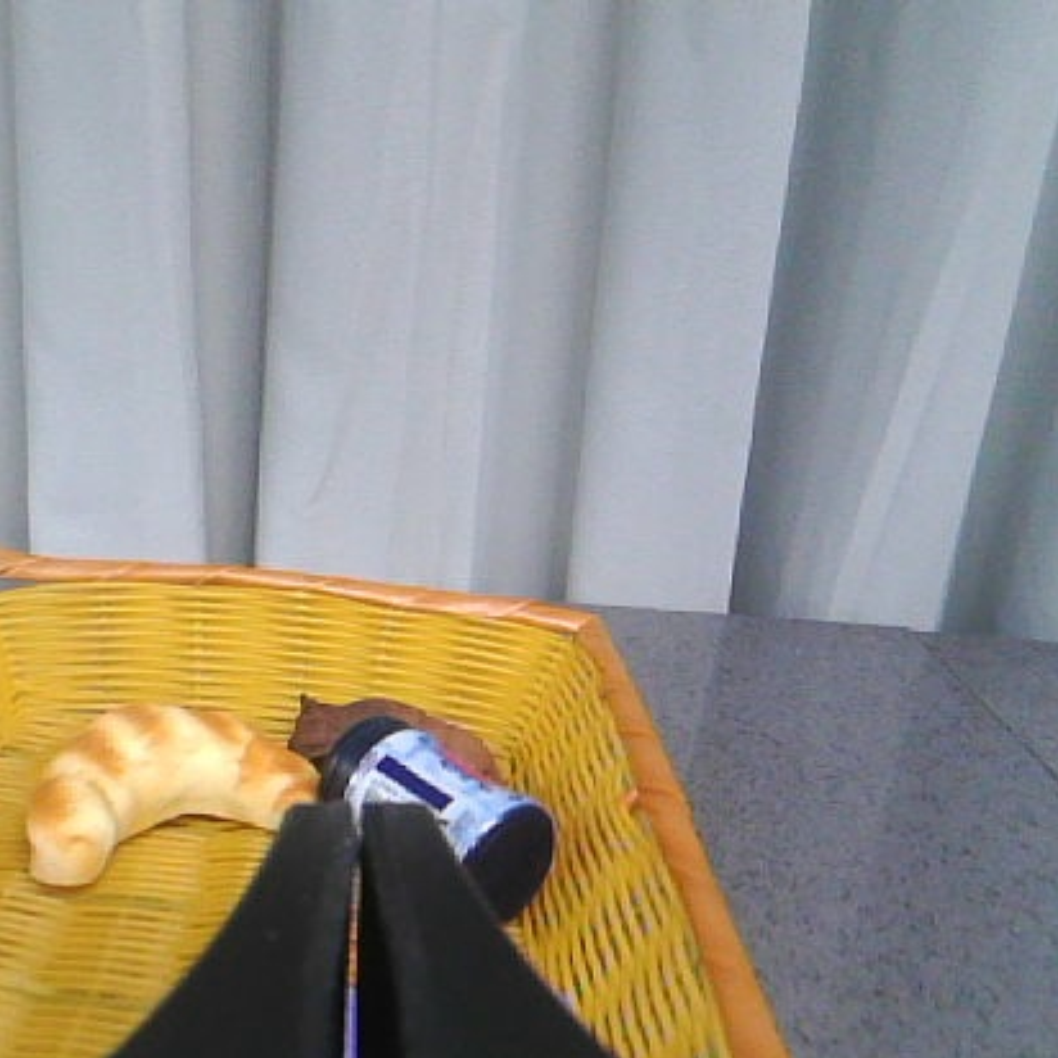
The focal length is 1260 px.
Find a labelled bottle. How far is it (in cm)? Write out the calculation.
Position in the image: (383, 758)
Opposite edges: (340, 739), (545, 877)
Apparent span = √((545 − 340)² + (877 − 739)²) = 247 px
Real span ≈ 8.7 cm
Depth = focal length × real span ÷ apparent span = 1260 × 8.7 ÷ 247 = 44.4 cm
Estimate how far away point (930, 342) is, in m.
0.666
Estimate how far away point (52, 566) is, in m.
0.550
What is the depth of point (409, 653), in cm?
55.5
